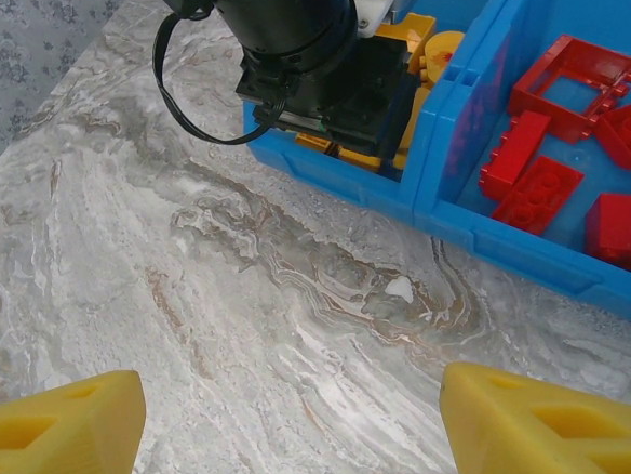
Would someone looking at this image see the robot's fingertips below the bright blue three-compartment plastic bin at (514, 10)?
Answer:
yes
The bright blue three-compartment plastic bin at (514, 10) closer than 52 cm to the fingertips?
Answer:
yes
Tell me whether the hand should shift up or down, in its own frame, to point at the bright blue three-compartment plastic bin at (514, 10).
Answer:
up
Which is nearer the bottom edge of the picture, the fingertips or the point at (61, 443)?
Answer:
the point at (61, 443)
